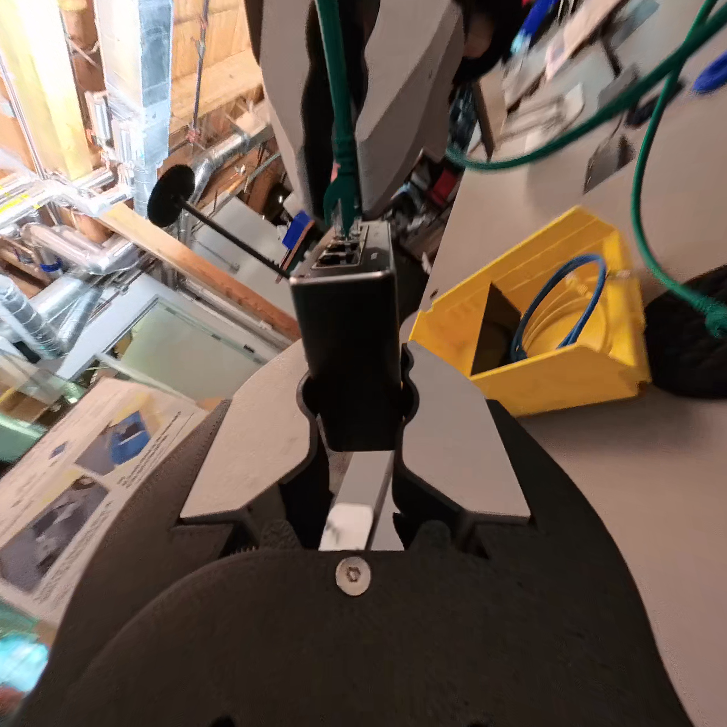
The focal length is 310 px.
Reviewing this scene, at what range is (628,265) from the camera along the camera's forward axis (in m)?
0.325

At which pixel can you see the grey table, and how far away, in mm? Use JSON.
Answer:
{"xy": [651, 492], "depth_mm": 238}

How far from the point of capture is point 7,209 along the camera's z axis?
6.789 feet

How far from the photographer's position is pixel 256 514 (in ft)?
0.209

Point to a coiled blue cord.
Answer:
[566, 299]

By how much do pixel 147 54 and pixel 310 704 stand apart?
10.344 ft

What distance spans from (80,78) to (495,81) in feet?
11.657

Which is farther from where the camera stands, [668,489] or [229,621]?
[668,489]

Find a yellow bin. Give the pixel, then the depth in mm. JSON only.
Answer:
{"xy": [551, 373], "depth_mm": 287}

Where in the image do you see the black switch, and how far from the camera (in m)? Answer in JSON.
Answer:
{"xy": [348, 334], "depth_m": 0.083}

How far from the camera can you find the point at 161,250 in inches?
108.96

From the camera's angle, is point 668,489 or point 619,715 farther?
point 668,489

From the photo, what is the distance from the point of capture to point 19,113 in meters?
2.010

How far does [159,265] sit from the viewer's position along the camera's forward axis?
4.188 m

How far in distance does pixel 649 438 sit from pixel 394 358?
298 mm

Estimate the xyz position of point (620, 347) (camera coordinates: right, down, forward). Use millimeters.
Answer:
(228, -14, 271)

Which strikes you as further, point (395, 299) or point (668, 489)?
point (668, 489)

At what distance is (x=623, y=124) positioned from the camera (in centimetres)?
60.7

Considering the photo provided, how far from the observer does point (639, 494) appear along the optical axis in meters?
0.244

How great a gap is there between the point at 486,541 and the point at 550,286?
0.427 m

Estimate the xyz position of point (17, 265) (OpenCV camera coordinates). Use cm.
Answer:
(-331.9, -93.9, 292.7)
